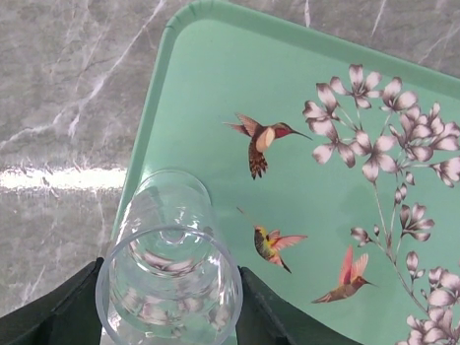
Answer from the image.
Question: Quick sanity check: is the mint-green blossom-printed tray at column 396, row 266 closer than 6 inches to the end effector tips?
Answer: no

